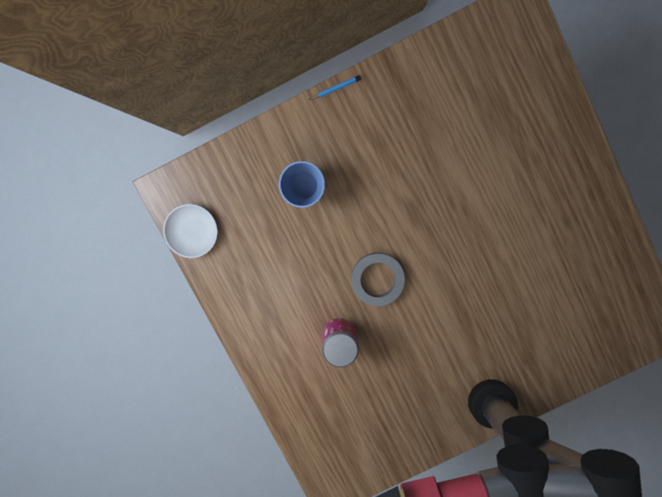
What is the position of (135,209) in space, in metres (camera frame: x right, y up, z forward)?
(-0.722, 0.142, 1.728)

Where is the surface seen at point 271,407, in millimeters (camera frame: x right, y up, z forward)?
(-136, -361, 1061)

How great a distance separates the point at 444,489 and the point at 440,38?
85.0 centimetres

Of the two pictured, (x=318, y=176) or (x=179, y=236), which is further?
(x=179, y=236)

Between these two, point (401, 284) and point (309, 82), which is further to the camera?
point (309, 82)

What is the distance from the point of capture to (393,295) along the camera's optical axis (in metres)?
1.01

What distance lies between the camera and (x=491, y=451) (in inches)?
72.80

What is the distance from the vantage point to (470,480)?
2.467 feet

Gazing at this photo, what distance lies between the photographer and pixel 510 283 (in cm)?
103.3

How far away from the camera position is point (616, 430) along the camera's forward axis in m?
1.84

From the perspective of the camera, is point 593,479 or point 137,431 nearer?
point 593,479

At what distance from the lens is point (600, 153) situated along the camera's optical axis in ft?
3.29

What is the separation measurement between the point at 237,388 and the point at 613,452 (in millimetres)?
1356

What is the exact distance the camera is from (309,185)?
1001 mm

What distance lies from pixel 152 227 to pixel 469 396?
4.125ft

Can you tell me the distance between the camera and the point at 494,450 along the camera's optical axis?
184.9 cm

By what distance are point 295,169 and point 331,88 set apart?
7.39 inches
